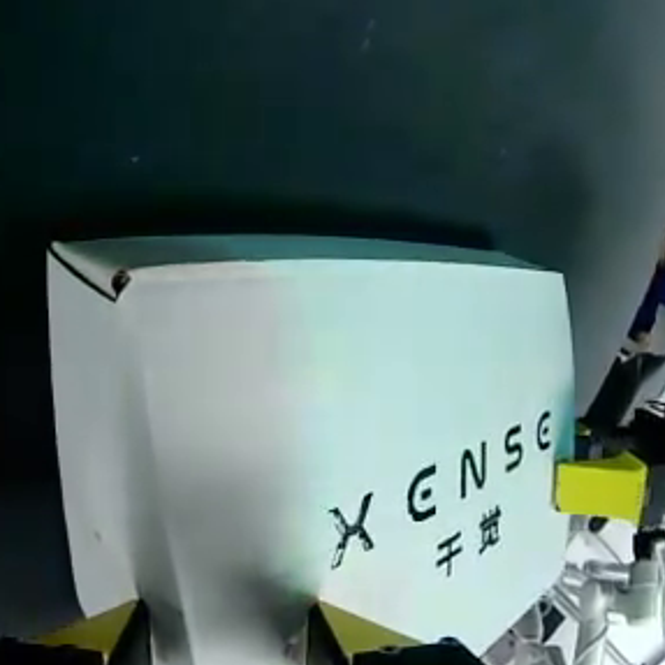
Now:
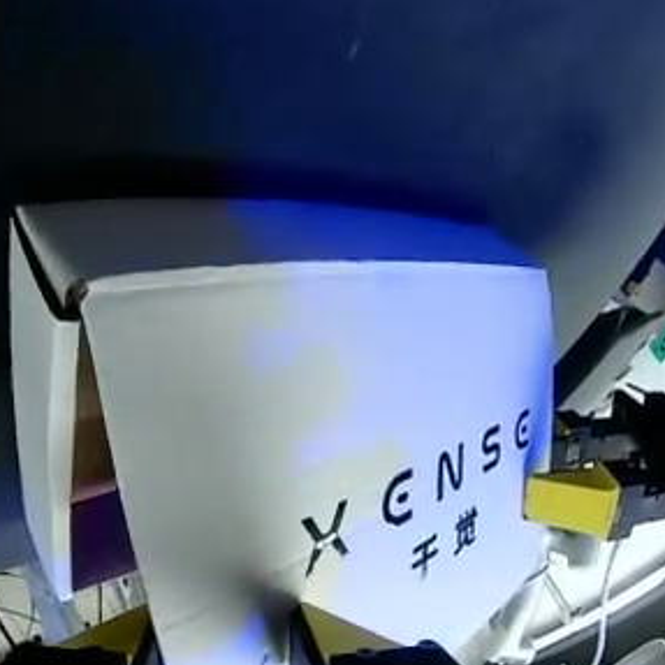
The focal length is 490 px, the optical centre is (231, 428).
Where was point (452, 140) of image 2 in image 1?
[449, 160]
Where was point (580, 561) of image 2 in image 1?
[637, 616]
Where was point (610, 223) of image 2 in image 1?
[608, 246]
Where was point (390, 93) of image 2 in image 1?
[387, 115]
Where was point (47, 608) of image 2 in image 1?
out of view
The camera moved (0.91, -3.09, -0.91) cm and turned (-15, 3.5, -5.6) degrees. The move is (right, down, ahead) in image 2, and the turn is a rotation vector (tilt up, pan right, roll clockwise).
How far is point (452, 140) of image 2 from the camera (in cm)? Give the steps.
Same point in image 1: (449, 160)
Lens distortion: too large to triangulate
Depth ≈ 13.9 cm
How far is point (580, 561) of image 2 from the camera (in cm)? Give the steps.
Same point in image 1: (637, 616)
Lens distortion: too large to triangulate
Depth ≈ 110.7 cm
